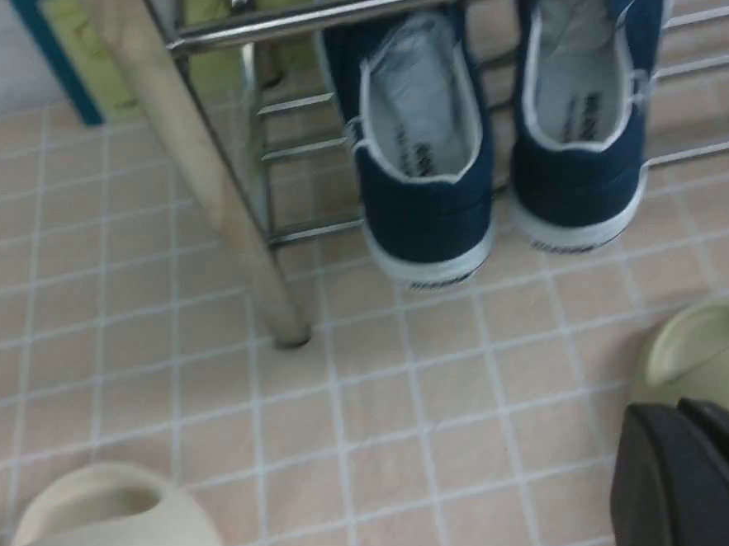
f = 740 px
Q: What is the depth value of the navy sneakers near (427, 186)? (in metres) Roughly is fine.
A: 0.33 metres
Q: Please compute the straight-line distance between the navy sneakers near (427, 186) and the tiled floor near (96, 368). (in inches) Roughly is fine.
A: 11 inches
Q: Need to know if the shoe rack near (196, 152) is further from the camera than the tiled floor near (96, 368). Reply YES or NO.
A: NO
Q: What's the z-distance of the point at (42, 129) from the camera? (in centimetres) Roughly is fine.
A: 61 centimetres
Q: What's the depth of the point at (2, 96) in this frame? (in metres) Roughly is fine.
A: 0.61 metres
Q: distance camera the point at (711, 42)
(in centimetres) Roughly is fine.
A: 55 centimetres
